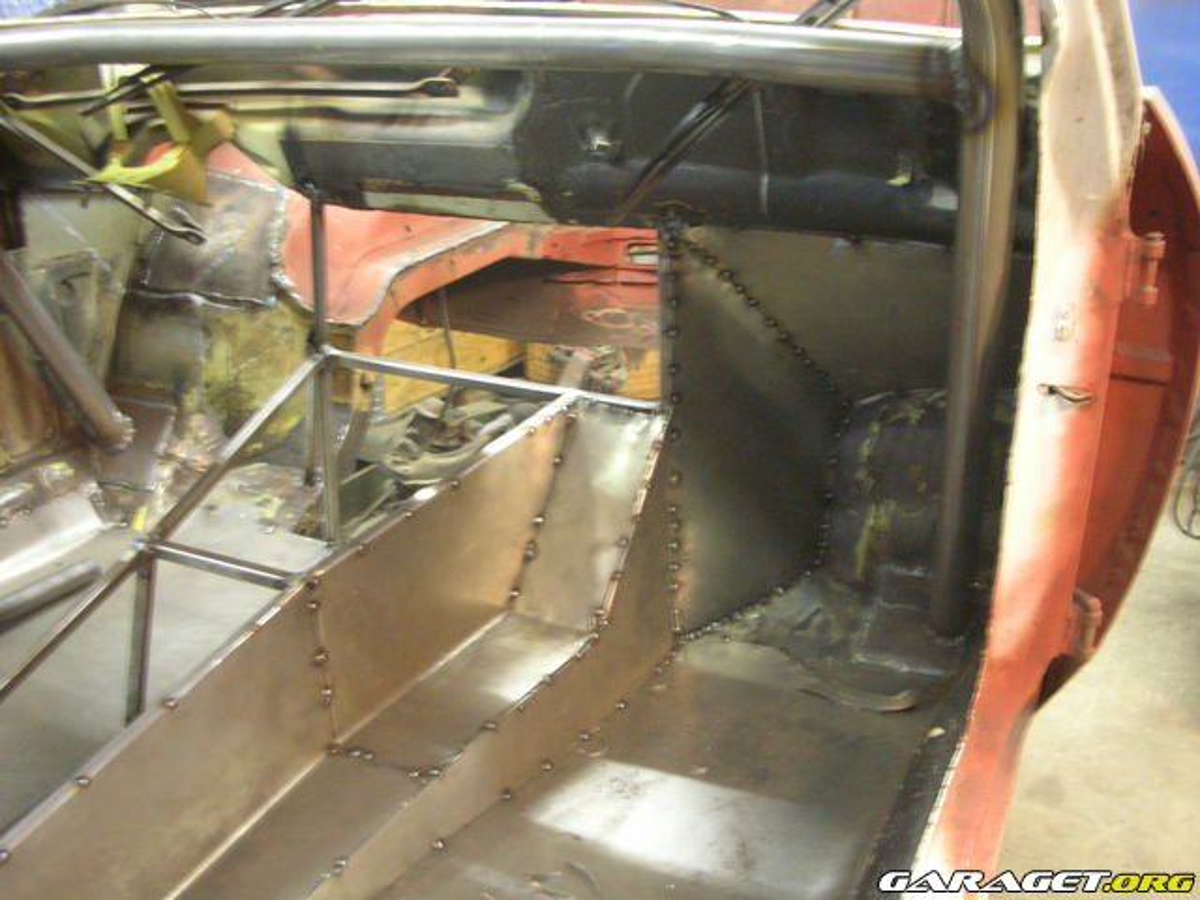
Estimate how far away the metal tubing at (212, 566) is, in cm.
126.0
